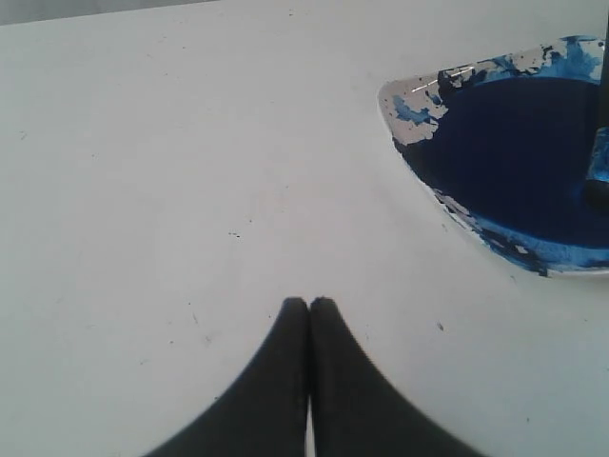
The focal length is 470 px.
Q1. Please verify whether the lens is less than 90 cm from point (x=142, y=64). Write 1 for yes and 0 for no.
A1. 1

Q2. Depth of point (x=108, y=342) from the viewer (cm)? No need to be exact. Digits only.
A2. 27

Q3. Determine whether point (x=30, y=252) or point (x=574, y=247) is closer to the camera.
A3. point (x=574, y=247)

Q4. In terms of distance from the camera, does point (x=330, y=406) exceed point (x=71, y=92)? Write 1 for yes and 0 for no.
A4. 0

